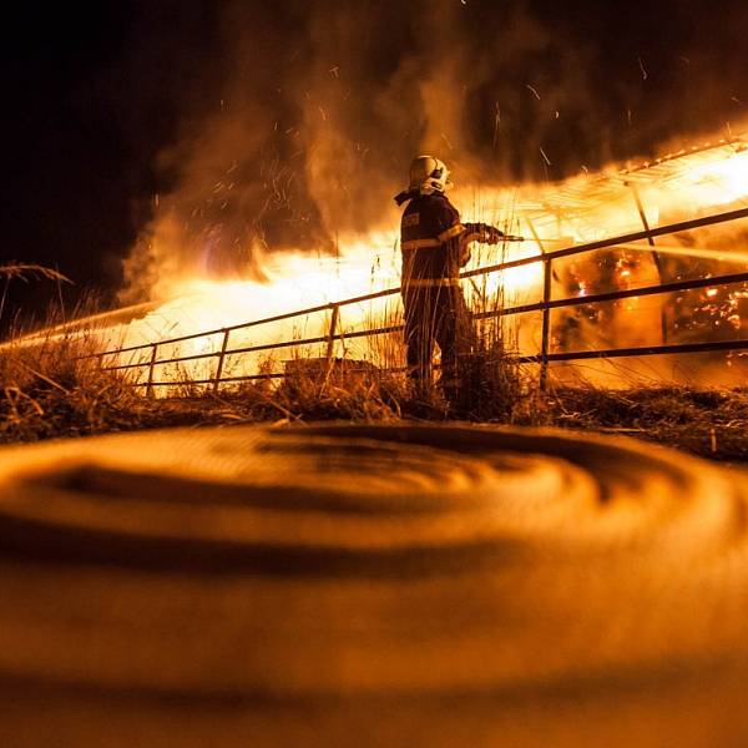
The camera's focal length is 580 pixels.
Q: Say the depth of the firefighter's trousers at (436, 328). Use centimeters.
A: About 407.4cm
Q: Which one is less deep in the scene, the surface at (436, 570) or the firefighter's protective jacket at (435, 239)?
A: The surface at (436, 570)
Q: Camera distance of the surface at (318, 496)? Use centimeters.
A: About 174.5cm
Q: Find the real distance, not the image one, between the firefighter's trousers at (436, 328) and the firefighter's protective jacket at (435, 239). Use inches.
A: About 37.8in
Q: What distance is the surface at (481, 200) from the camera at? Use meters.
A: About 4.236m
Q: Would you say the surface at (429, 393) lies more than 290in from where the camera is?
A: No
